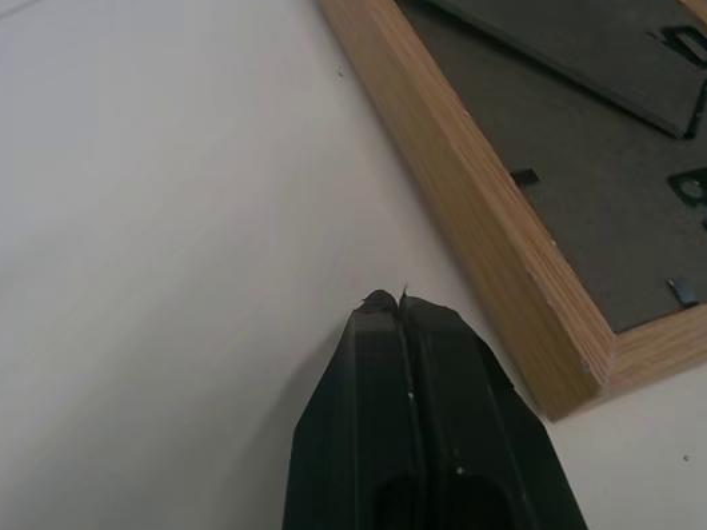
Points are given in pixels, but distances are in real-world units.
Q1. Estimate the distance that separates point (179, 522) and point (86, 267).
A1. 0.053 m

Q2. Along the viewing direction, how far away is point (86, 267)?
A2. 0.106 m

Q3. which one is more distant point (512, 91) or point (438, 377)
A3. point (512, 91)

